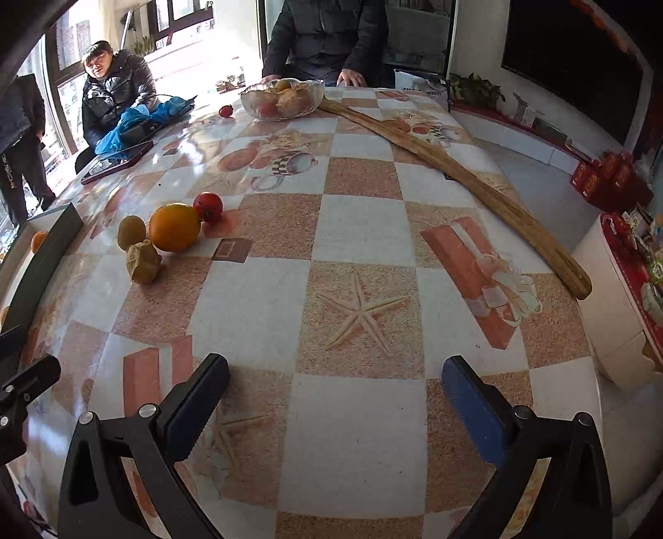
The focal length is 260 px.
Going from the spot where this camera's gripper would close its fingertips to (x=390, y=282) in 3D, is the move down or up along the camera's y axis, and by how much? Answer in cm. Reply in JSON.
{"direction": "up", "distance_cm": 3.7}

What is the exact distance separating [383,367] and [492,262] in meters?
0.10

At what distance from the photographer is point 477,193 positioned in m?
0.18

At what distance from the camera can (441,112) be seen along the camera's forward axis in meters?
0.33

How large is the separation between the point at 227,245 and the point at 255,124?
24.1 centimetres

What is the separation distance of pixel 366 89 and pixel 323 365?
21.34 inches

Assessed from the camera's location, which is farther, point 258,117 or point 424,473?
point 258,117

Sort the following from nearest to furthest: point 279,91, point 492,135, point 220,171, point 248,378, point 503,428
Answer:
point 503,428
point 248,378
point 220,171
point 279,91
point 492,135

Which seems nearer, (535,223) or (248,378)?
(248,378)

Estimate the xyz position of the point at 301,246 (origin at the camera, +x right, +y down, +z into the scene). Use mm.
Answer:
(-20, -23, 155)

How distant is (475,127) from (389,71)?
2.392ft

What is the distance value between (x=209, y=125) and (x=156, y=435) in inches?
16.54

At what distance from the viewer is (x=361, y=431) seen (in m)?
0.10

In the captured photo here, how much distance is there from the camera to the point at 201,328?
122 mm

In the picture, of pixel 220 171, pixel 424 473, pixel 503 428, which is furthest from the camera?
pixel 220 171

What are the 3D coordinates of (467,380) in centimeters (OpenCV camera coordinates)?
(5.1, 3.7, 8.4)

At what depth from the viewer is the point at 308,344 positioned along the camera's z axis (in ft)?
0.39

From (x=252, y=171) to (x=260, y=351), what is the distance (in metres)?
0.17

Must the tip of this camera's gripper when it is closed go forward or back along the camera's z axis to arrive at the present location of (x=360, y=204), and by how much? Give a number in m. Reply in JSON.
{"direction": "forward", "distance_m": 0.050}

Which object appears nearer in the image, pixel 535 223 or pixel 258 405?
pixel 258 405

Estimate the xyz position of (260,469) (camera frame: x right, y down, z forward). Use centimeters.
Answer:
(-3.1, 7.9, 8.4)

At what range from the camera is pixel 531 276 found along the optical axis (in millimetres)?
138

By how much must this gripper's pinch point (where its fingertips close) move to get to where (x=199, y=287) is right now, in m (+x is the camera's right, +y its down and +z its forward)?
(-0.081, -0.034, 0.009)

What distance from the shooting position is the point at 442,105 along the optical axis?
1186 millimetres

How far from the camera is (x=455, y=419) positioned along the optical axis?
0.10 meters

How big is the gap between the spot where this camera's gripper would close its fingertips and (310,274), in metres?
0.05

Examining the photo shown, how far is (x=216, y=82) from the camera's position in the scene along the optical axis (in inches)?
34.08
